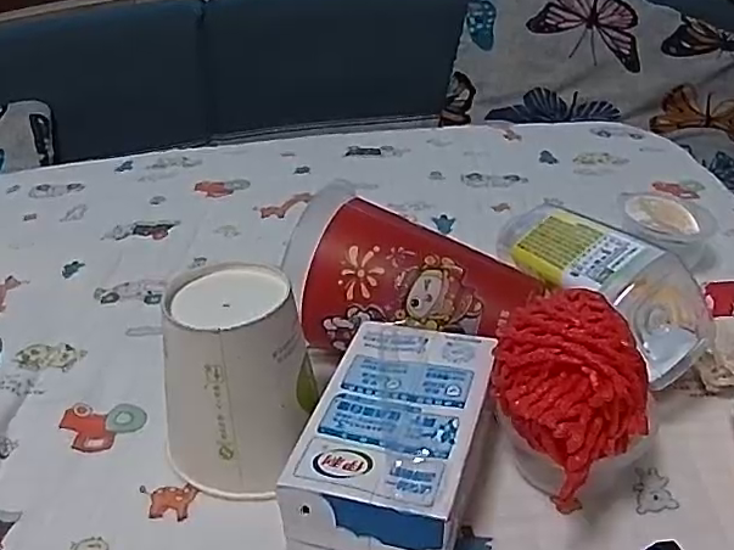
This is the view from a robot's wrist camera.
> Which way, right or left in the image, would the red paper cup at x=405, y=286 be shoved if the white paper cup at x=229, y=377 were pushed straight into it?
right
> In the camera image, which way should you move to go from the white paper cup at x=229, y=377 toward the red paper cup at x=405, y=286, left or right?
right
